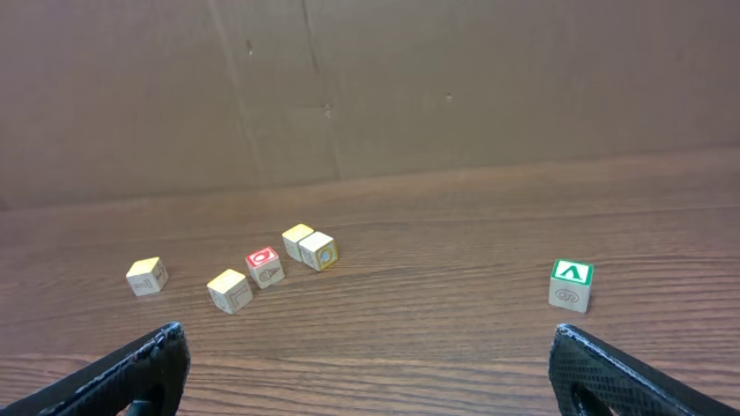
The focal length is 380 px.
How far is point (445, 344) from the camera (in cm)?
30.9
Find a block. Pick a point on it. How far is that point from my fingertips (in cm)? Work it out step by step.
Where the fingertips would meet: at (365, 344), depth ≈ 9.5 cm
Block: at (571, 276), depth ≈ 31.1 cm
Forward = object depth - fingertip depth = 31.1 - 9.5 = 21.6 cm
Right of the fingertips ≈ 17.1 cm
Down from the fingertips ≈ 2.4 cm
Total distance = √(forward² + right² + down²) = √(21.6² + 17.1² + 2.4²) = 27.7 cm
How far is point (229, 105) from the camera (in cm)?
62.5
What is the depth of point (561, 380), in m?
0.089
